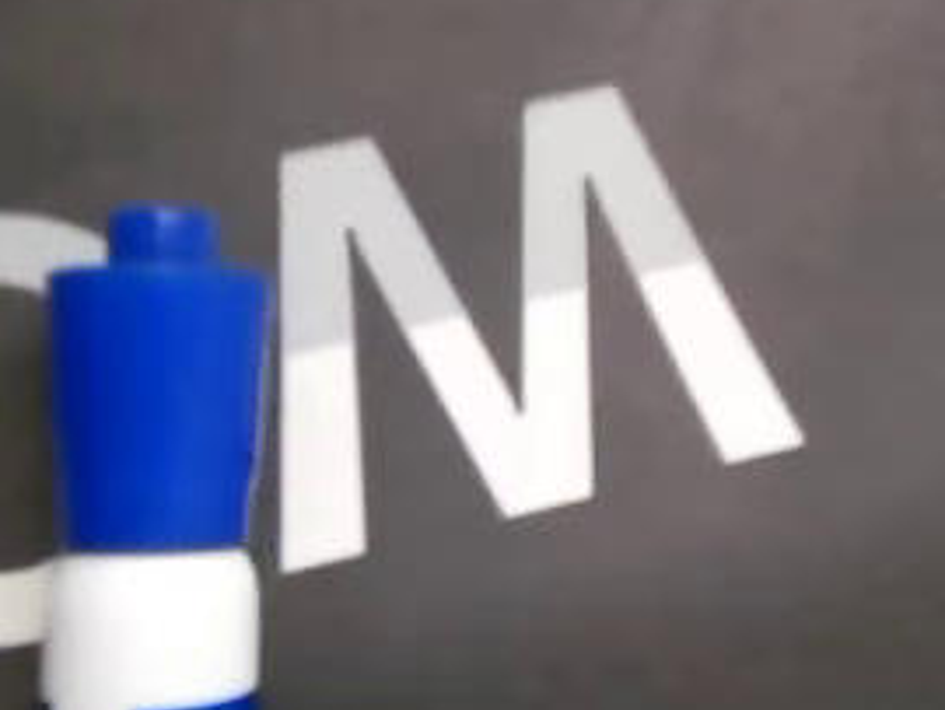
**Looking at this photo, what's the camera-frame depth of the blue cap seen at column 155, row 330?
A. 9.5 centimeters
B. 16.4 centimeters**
A

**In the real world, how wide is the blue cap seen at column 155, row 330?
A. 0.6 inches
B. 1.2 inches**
A

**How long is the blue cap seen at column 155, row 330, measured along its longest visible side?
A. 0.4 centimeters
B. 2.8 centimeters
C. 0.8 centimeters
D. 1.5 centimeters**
B

